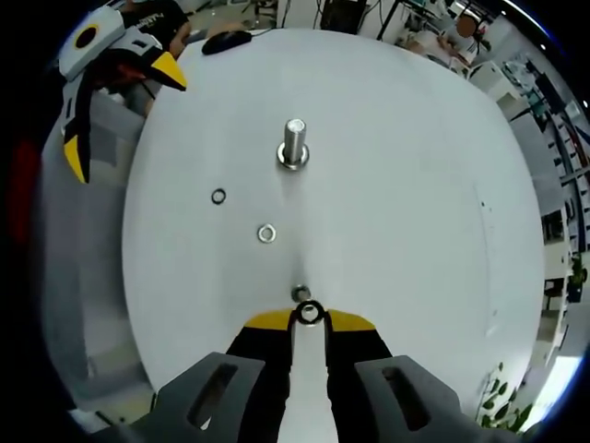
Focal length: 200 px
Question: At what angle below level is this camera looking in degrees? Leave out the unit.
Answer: 78

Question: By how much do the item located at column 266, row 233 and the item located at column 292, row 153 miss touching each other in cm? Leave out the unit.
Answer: 6.2

